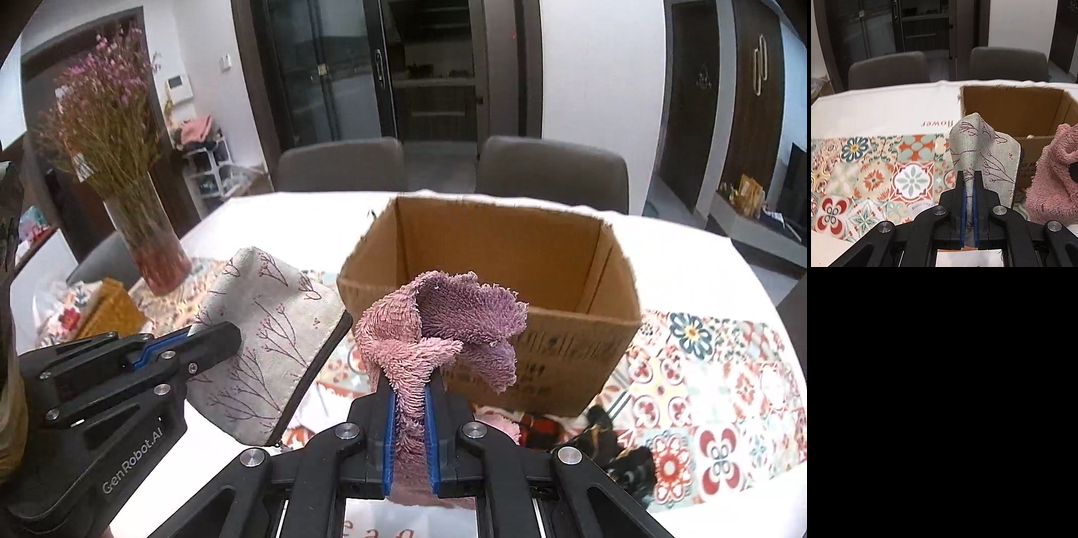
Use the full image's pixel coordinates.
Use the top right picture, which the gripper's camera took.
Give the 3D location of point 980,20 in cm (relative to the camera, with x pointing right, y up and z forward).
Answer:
(25.6, 88.8, 116.1)

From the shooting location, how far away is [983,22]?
1.166 metres

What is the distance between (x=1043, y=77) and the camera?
67.8cm

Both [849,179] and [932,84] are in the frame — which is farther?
[932,84]

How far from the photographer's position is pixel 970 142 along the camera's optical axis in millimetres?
113

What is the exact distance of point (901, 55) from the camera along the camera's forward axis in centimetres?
67.3

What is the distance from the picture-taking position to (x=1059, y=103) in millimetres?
331

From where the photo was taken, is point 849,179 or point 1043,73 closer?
point 849,179

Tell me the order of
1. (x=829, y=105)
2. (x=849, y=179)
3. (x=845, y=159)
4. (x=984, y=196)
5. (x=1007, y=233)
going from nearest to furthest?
(x=1007, y=233)
(x=984, y=196)
(x=849, y=179)
(x=845, y=159)
(x=829, y=105)

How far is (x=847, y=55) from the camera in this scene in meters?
1.459

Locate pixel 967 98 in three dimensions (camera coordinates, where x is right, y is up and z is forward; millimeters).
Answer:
(44, 69, 340)

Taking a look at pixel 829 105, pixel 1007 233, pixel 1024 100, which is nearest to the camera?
pixel 1007 233

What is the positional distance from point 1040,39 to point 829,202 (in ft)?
5.585

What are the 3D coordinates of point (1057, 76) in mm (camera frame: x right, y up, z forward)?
(1803, 943, 2336)

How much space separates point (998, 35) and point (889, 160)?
4.314 feet

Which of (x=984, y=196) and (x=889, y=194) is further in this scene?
(x=889, y=194)

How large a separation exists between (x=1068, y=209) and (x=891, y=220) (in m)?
0.294

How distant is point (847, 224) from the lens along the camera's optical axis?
28.6 centimetres

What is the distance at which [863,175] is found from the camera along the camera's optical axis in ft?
1.233

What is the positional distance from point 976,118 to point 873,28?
1.651m

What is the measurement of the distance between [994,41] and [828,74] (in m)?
1.617

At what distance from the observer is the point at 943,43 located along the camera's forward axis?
309.5cm

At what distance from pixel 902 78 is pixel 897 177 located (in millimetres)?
470
